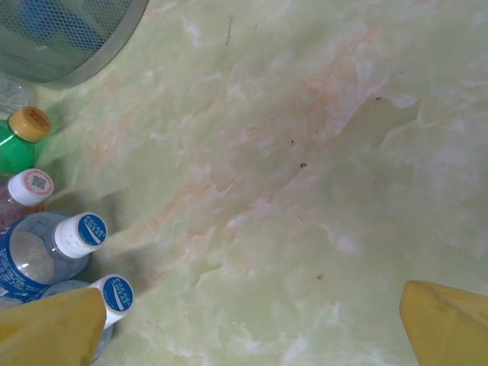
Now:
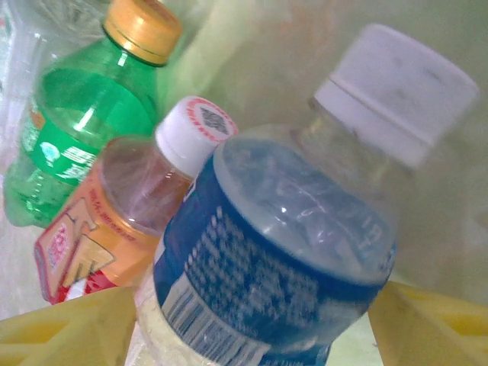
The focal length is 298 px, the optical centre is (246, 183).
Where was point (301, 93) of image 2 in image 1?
[87, 181]
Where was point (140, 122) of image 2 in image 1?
[15, 163]
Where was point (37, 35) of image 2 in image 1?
out of view
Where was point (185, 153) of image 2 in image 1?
[18, 194]
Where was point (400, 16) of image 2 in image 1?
[119, 170]
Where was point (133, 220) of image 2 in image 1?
out of view
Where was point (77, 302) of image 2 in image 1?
on the gripper
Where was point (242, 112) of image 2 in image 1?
[67, 177]
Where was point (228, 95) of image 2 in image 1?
[65, 166]
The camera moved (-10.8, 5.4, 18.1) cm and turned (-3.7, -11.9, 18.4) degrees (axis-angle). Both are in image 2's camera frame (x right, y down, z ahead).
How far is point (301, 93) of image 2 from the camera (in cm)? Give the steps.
Same point in image 1: (87, 181)
Lens distortion: small
Without the rotation = (87, 181) rotated by (3.7, 11.9, -18.4) degrees = (163, 200)
Disparity in x = 163 - 301 = -138 px
Pixels from centre = 163 - 246 = -83 px
Depth = (focal length · move right - pixels from centre · move ahead) / disparity = (298 · (-10.8) - (-83) · 18.1) / (-138) = (-3218.4 - (-1502.3)) / (-138) = -1716.1 / (-138) = 12.4 cm
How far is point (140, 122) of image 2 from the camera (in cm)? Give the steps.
Same point in image 1: (15, 163)
Lens distortion: small
Without the rotation = (15, 163) rotated by (3.7, 11.9, -18.4) degrees = (103, 203)
Disparity in y = 203 - 122 = 81 px
Pixels from centre = 203 - 183 = 20 px
Depth = (focal length · move down - pixels from centre · move ahead) / disparity = (298 · 5.4 - 20 · 18.1) / 81 = (1609.2 - 362) / 81 = 1247.2 / 81 = 15.4 cm
